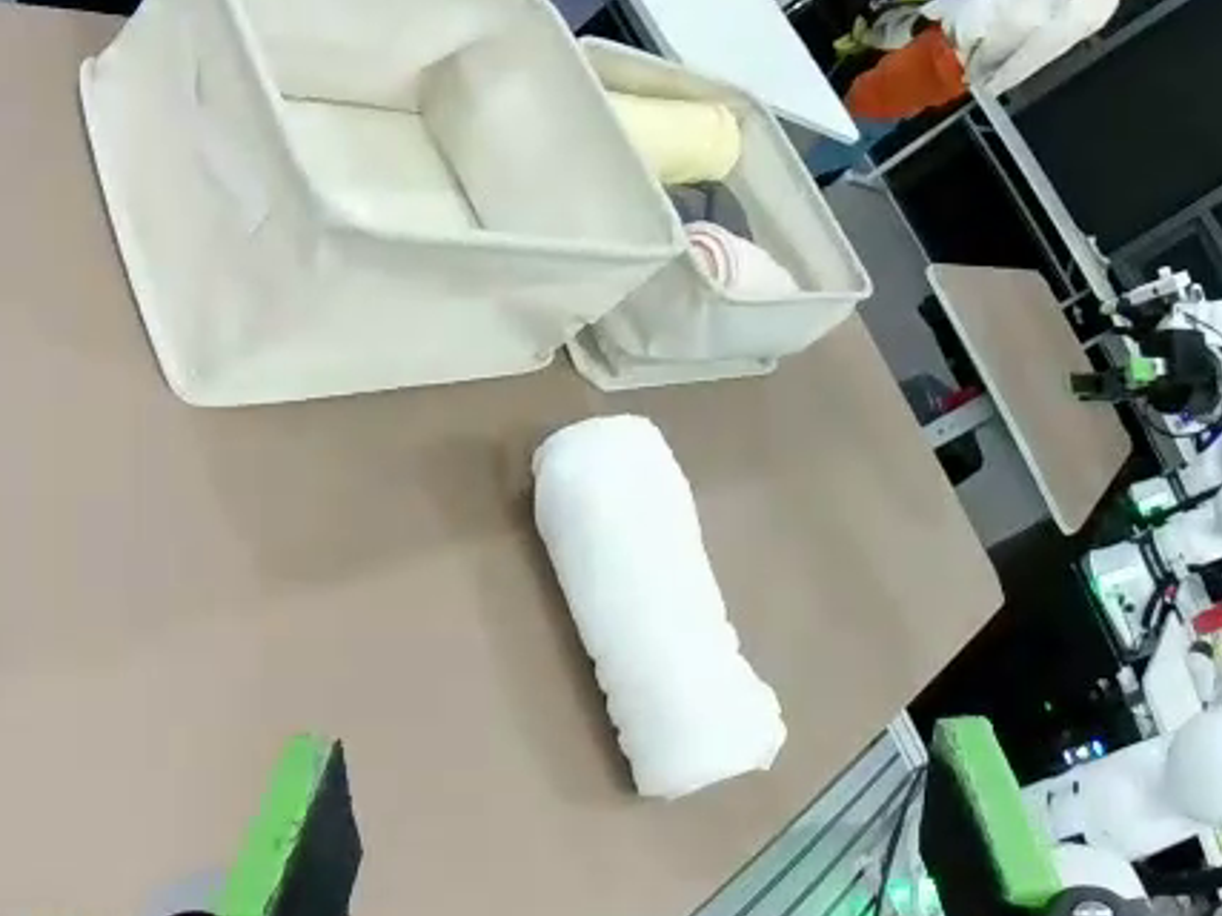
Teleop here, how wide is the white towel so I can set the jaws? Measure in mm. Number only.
81
